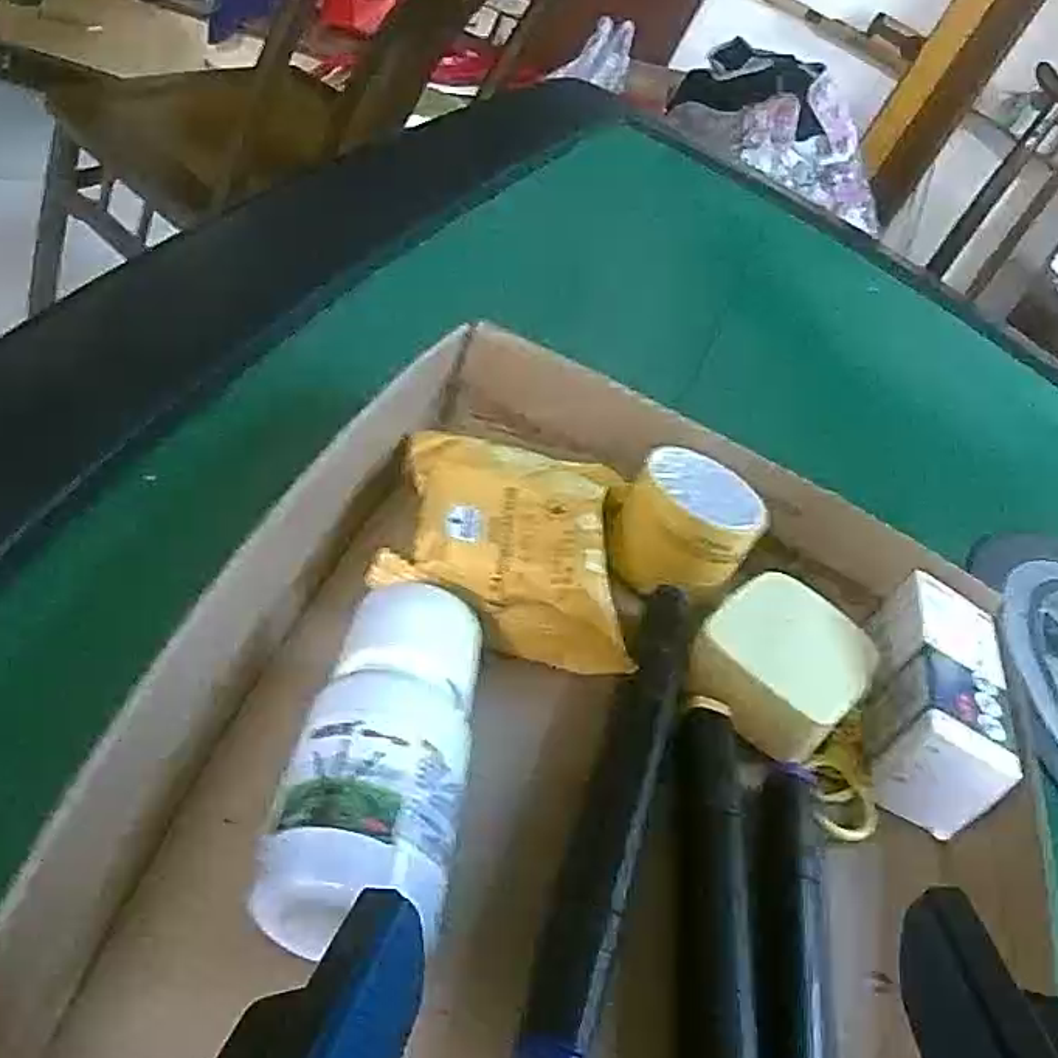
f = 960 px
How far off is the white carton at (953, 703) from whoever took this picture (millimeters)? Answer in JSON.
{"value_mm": 252}

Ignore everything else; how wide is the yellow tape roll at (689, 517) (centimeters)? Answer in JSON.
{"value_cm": 3.9}

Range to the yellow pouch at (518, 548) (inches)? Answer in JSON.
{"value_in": 8.6}

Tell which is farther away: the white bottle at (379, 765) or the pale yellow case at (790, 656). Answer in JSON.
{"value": "pale yellow case"}

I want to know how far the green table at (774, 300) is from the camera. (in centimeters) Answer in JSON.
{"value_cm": 49.0}

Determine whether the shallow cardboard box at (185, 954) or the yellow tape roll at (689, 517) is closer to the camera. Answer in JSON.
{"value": "shallow cardboard box"}

